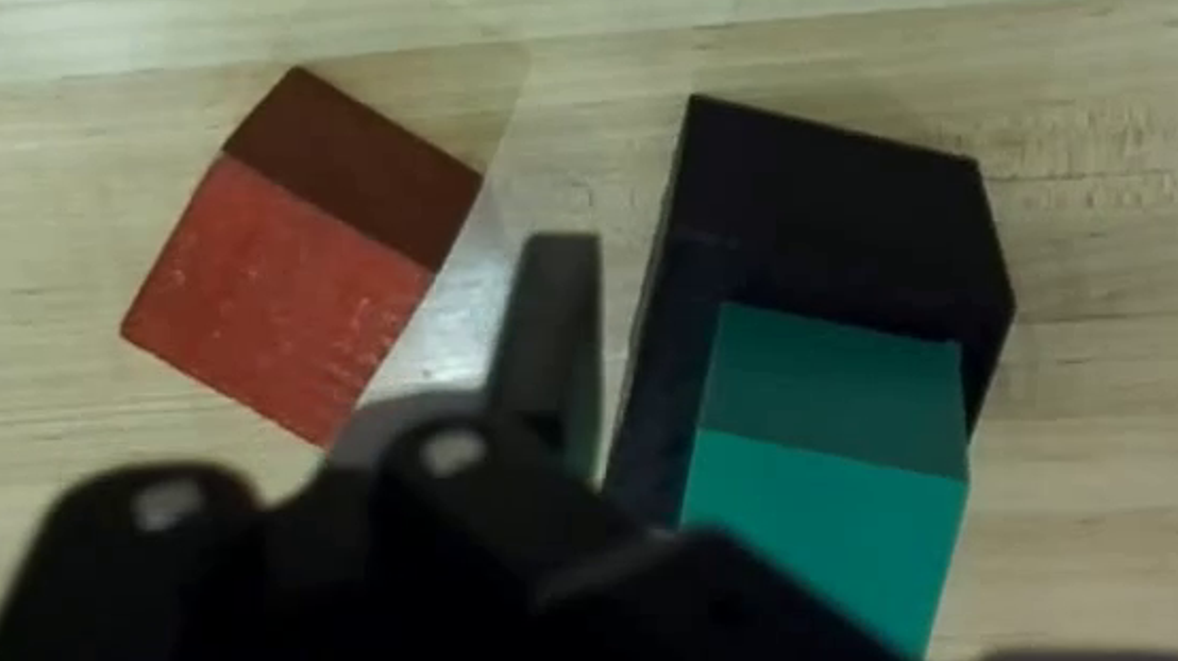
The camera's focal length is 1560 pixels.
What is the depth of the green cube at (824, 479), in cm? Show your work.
Physical size ≈ 4.3 cm
Opposite edges: (695, 454), (964, 506)
Size in pixels = √((964 - 695)² + (506 - 454)²) = 274 px
Distance = focal length · physical size / size in pixels = 1560 · 4.3 / 274 = 24.5 cm
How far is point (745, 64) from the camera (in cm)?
34.3
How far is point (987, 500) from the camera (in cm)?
38.1
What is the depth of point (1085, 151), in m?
0.35
